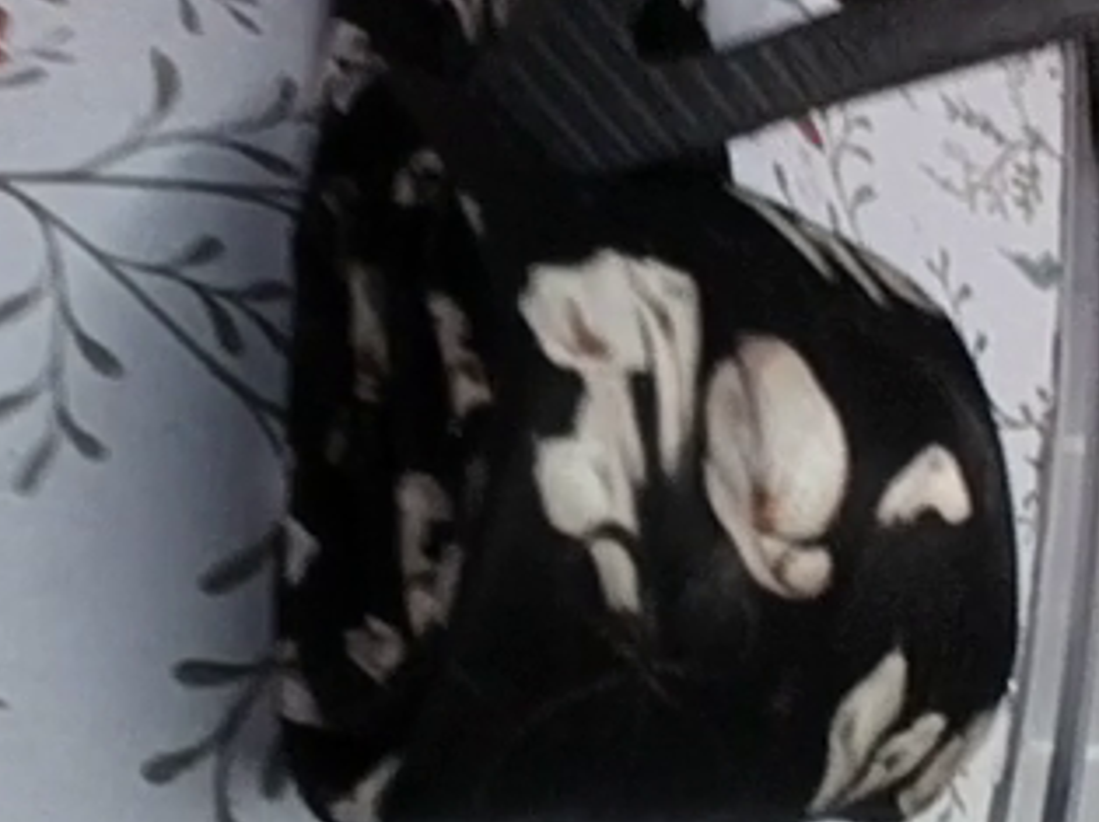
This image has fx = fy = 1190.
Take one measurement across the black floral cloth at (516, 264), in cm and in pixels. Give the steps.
True size ≈ 6.5 cm
Opposite edges: (295, 264), (887, 264)
Size in pixels = 887 - 295 = 592 px
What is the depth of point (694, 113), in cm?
11.9
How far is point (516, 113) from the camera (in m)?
0.12
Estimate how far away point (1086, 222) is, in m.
0.28
